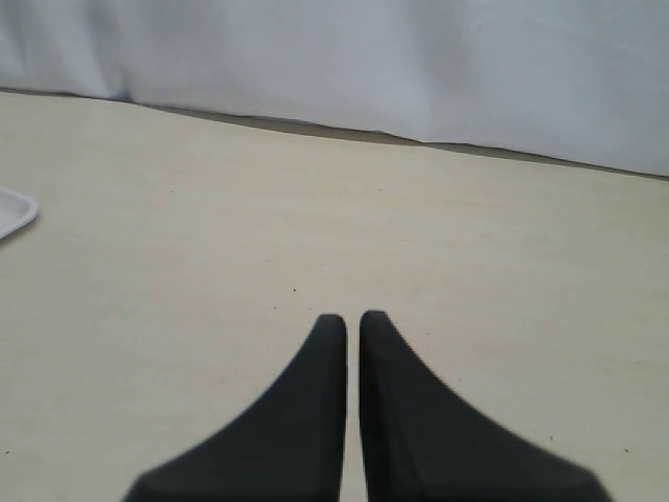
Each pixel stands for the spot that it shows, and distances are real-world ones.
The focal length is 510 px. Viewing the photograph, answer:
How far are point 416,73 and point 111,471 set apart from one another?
20.62 inches

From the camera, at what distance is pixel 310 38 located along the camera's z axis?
619 millimetres

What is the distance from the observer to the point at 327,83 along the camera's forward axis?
0.649m

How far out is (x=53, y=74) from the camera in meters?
0.699

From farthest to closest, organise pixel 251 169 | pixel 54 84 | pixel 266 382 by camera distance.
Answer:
pixel 54 84 → pixel 251 169 → pixel 266 382

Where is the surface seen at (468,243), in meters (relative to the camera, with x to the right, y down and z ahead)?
(0.132, 0.013, 0.503)

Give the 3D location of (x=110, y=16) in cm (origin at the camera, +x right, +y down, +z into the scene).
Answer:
(-27.7, -26.5, 64.6)

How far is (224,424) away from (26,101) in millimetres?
574

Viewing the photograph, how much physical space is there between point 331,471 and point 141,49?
0.702m

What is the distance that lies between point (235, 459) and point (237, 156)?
57.5 centimetres

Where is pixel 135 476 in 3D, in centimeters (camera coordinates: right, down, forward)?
(-10.5, 13.0, 27.5)

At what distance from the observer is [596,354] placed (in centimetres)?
39.1

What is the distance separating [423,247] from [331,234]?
0.289ft

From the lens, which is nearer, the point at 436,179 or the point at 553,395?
the point at 553,395

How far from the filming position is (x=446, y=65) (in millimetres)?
613

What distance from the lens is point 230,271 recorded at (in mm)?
427

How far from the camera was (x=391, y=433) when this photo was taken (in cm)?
6.8

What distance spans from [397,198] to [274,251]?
0.569 feet

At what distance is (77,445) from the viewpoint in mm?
286

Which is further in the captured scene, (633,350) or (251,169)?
(251,169)

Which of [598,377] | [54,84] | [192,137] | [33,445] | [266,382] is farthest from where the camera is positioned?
[54,84]

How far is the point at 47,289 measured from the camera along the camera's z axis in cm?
38.4

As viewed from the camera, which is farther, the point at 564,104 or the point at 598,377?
the point at 564,104
